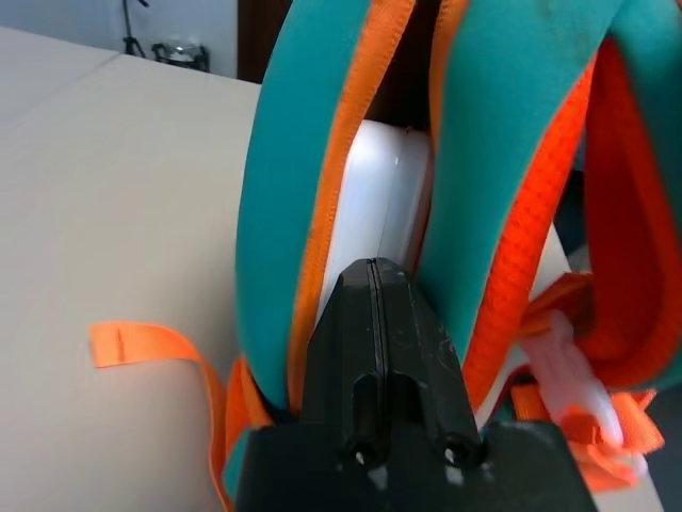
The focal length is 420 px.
Question: I want to know how far pixel (109, 333) is from pixel (39, 269). Measure in cm. Just the number.
Answer: 8.3

Question: Quick one: depth of pixel (44, 394)? Measure in cm. Just the number.
Answer: 23.9

Question: In this picture, how far from the camera is pixel (109, 333)? Measure in cm. Just the number.
Answer: 27.4

Question: Identify whichever of pixel (39, 269) and pixel (102, 479) lies farther from the camera.
Answer: pixel (39, 269)

Question: Compared with pixel (104, 495), is pixel (498, 491) farther from the camera? Return a boolean.
Answer: False

Question: Report the depth value at pixel (28, 168). Measure in cm. Just the number.
Answer: 38.2

Question: From pixel (104, 495), how far is pixel (28, 168)? Measure in cm. Just the number.
Answer: 31.5

Question: Give me the direct distance from pixel (102, 479) to pixel (498, 491). Measure in cm. Just the number.
Answer: 22.5

